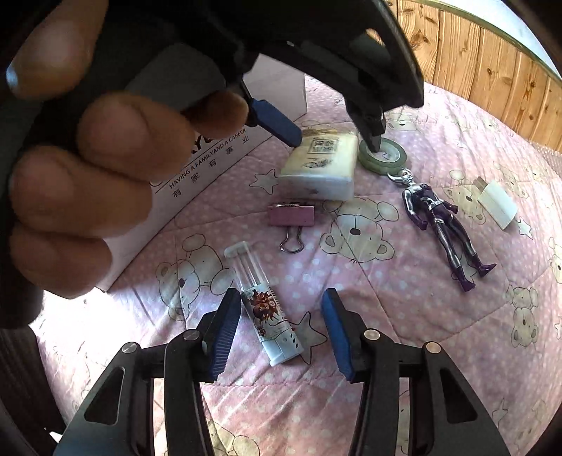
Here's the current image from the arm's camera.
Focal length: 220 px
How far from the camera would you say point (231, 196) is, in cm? 17.7 cm
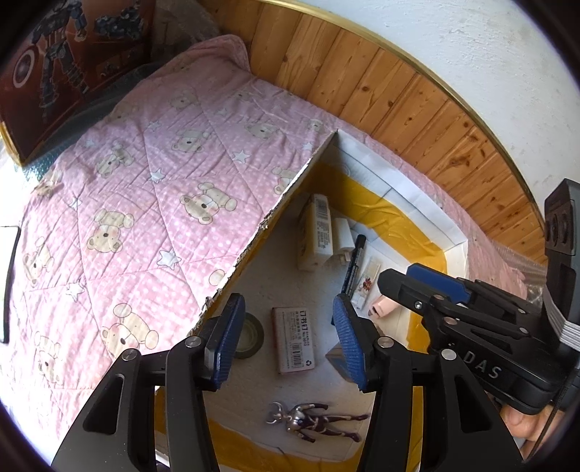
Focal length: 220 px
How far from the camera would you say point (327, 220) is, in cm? 24.0 cm
